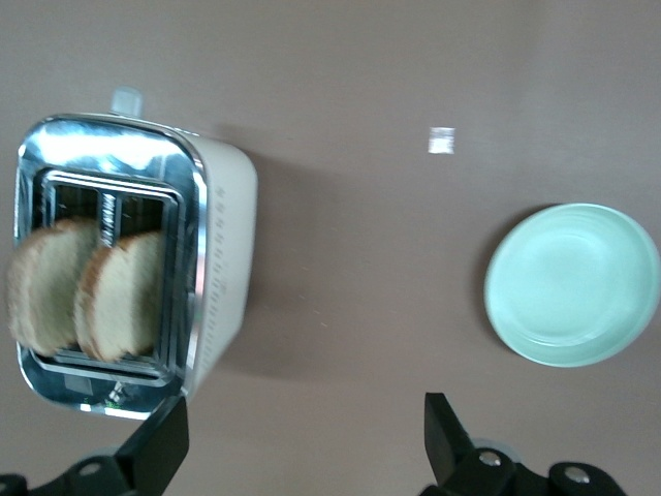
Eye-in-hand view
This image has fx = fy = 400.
Which way should the green plate located at (x=572, y=284) be pushed to move it toward the nearest side edge of the photo, left or right?
=> right
Suppose the picture were reflected as in a mirror. Where would the toaster sit relative to the gripper, left or right?
=> right
A puck slides from the green plate located at (x=572, y=284) horizontally toward the right border of the image. Will it go over the image's central vertical line?
=> no
